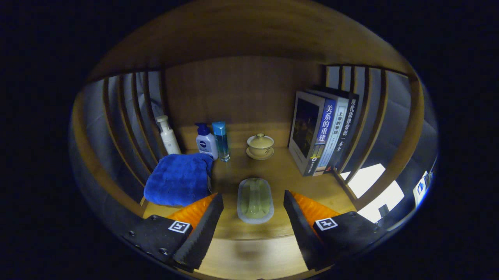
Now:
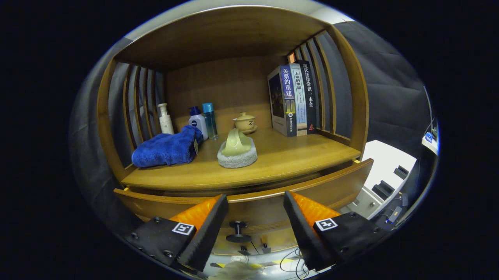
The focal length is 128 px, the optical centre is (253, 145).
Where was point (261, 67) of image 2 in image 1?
[291, 76]
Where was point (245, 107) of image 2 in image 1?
[263, 125]
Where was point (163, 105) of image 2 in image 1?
[164, 120]
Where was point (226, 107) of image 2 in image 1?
[240, 121]
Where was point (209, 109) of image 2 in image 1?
[220, 132]
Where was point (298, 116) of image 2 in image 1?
[322, 160]
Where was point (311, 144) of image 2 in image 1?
[322, 195]
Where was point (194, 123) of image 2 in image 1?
[202, 143]
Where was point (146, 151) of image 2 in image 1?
[159, 198]
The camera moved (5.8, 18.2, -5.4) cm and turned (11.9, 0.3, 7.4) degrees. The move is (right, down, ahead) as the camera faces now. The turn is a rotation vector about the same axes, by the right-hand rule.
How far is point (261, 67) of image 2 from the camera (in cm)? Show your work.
In image 1: (291, 76)
Lens distortion: too large to triangulate
Depth ~ 44.3 cm
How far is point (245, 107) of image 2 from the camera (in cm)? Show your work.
In image 1: (263, 125)
Lens distortion: too large to triangulate
Depth ~ 50.0 cm
